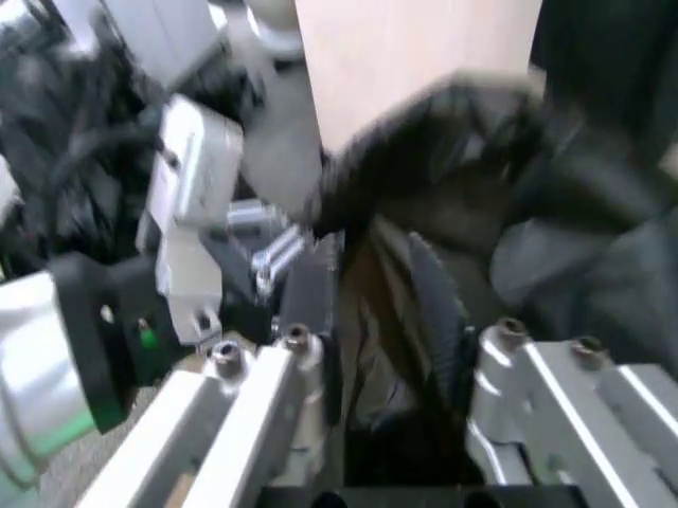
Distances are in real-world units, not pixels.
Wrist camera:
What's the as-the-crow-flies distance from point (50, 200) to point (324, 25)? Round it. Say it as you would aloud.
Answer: sixty-eight centimetres
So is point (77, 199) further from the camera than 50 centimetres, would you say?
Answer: yes
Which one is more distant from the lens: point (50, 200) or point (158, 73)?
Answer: point (158, 73)
